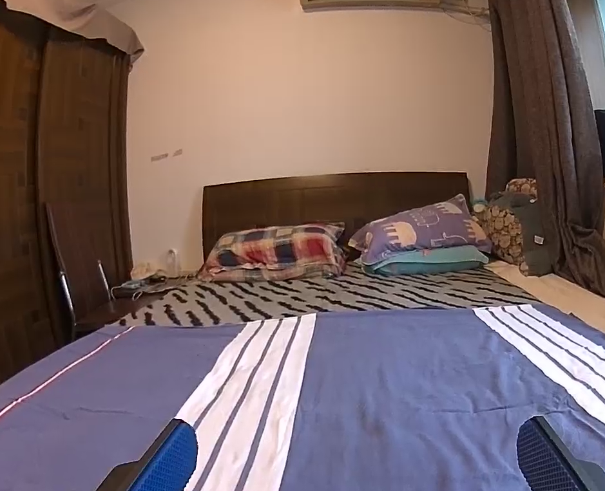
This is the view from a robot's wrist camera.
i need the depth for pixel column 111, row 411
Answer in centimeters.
59.9 centimeters
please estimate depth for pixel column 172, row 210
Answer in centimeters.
233.6 centimeters
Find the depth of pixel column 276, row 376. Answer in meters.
0.708 meters
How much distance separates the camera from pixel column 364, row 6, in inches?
81.3 inches
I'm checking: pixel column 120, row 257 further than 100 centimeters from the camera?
Yes
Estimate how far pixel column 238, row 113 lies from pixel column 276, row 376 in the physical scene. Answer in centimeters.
187.4 centimeters
